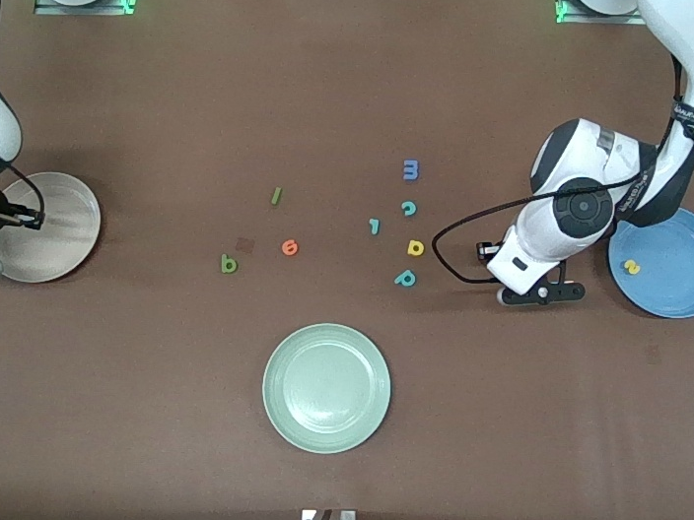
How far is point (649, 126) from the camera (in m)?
1.181
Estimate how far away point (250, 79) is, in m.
1.219
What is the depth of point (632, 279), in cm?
107.9
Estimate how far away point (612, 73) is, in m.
1.213
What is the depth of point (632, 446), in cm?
99.6
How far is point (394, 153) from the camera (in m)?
1.168
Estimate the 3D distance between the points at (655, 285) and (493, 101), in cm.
42.8
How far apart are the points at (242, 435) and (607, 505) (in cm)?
56.5
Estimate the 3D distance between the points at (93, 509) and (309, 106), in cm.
76.0
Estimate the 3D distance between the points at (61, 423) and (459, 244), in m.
0.709
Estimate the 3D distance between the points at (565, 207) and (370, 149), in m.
0.493
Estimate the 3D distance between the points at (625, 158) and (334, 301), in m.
0.506
